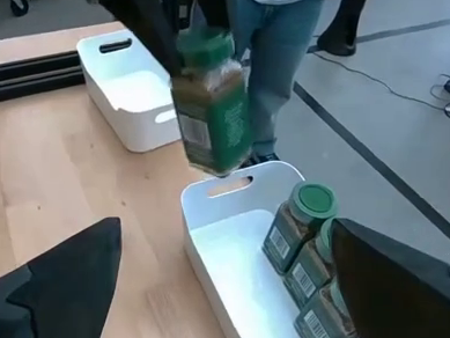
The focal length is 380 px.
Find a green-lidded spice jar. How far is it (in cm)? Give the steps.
Location: (308, 210)
Edge pixels: (279, 209), (310, 236)
Span in the image = √((310 − 279)² + (236 − 209)²) = 41 px
True span ≈ 4.0 cm
Distance from the camera = focal length × true span / span in the image = 380 × 4.0 / 41 = 37.1 cm
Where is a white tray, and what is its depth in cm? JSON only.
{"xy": [127, 79], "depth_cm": 63.3}
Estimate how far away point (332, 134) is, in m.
1.804
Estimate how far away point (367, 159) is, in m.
1.710
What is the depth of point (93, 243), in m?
0.085
